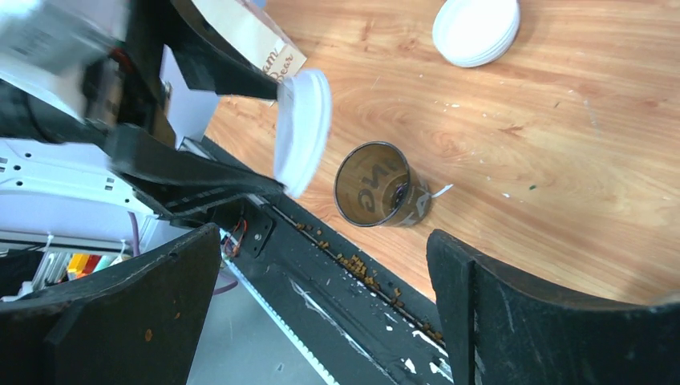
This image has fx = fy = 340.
How much distance separates the camera from the spot at [540, 34]?
371 millimetres
How much distance separates the camera from the spot at [313, 221]?
527 millimetres
How much distance separates the camera from the spot at [431, 91]?
437 millimetres
